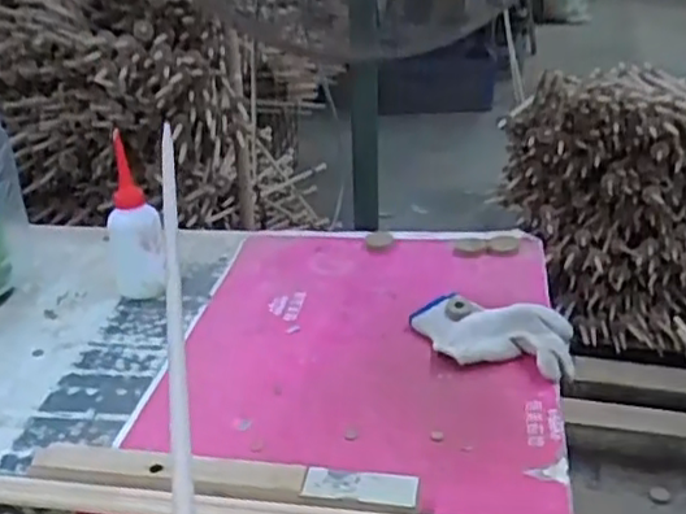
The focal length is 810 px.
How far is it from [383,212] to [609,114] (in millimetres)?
1082

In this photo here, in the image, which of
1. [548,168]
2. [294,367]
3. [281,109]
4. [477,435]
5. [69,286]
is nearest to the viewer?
[477,435]

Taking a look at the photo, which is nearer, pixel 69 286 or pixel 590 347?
pixel 69 286

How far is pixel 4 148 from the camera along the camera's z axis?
2.700 feet

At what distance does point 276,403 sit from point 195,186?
88.5 centimetres

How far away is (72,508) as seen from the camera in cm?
57.5

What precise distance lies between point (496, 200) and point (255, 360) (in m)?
1.09

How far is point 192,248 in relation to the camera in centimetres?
95.8

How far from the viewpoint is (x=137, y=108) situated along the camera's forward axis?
54.60 inches

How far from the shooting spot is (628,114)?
1.50 metres

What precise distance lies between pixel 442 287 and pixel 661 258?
0.93 meters

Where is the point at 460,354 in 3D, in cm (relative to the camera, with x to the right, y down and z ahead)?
(10.4, 8.7, 71.5)

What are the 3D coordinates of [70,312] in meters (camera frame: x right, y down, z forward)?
(-0.288, 0.058, 0.845)

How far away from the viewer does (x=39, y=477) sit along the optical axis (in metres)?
0.60

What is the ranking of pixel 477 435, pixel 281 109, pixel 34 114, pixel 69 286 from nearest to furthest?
1. pixel 477 435
2. pixel 69 286
3. pixel 34 114
4. pixel 281 109

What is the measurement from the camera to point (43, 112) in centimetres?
143.2

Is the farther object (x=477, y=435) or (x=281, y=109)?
(x=281, y=109)

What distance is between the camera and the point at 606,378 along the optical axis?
1.60 m

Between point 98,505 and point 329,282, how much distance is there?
0.38m

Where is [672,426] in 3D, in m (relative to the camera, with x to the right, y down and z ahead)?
(0.595, 0.307, 1.473)

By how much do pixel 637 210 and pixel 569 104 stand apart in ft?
0.91

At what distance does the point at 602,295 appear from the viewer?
1.67m

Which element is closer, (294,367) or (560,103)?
(294,367)
